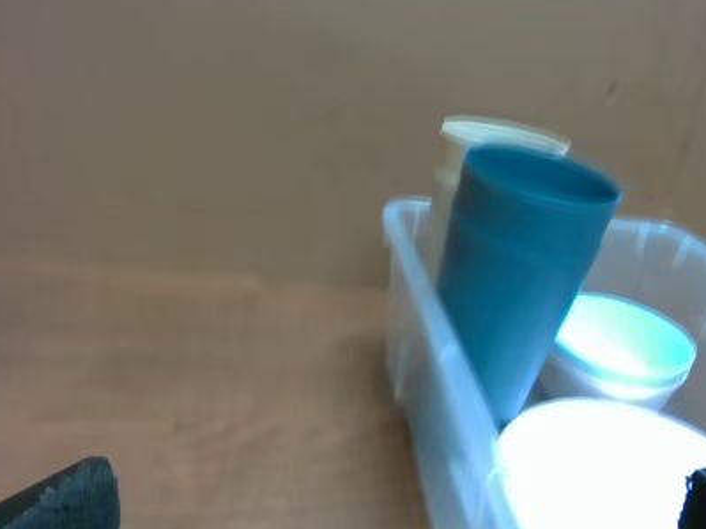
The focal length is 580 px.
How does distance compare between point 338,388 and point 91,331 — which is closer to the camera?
point 338,388

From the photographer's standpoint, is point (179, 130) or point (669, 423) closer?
point (669, 423)

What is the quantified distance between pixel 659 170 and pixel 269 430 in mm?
482

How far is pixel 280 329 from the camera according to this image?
535 millimetres

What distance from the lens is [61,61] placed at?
1.802 feet

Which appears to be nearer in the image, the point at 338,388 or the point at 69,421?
the point at 69,421

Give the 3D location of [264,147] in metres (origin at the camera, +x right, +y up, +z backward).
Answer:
(-0.086, 0.115, -0.581)

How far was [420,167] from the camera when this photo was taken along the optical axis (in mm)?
589

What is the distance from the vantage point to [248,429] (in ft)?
1.328

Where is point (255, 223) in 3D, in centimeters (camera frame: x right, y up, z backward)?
(-10.0, 4.2, -61.4)

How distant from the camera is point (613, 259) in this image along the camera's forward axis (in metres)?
0.499

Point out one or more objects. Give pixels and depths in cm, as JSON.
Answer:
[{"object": "plain tan wall", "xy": [191, 108], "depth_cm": 56.6}]

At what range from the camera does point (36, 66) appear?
0.552 meters

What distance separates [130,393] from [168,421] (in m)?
0.045

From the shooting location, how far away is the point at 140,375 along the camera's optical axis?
451 mm

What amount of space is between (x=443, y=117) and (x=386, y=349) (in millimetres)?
236

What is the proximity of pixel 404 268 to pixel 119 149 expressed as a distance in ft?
1.164

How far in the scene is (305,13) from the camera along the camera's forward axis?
531mm
